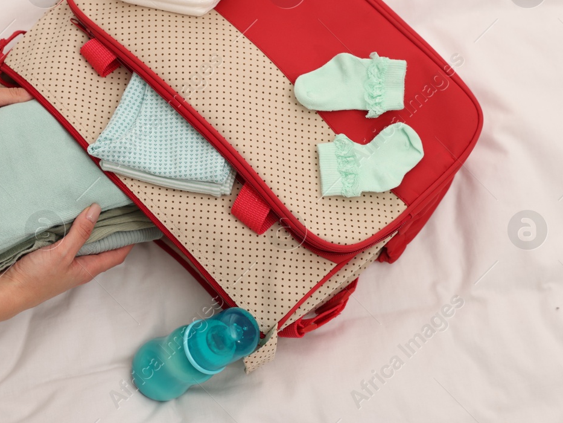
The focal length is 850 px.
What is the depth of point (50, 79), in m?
0.81
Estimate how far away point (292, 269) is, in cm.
76.9
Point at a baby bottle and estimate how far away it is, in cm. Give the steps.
Location: (194, 353)
Edge pixels: (135, 383), (256, 322)
Apparent size = √((256 - 135)² + (383 - 322)²) = 136 px
True size ≈ 12.3 cm
Depth = focal length × true size / apparent size = 850 × 12.3 / 136 = 76.9 cm
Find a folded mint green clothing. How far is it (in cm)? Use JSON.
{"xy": [5, 182], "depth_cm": 76.8}
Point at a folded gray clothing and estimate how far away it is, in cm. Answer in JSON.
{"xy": [96, 243], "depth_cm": 80.4}
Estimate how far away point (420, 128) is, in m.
0.79
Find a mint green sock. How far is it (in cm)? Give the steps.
Location: (354, 85)
Edge pixels: (294, 89), (403, 81)
Apparent size = √((403 - 294)² + (89 - 81)²) = 109 px
True size ≈ 10.1 cm
Depth = focal length × true size / apparent size = 850 × 10.1 / 109 = 78.8 cm
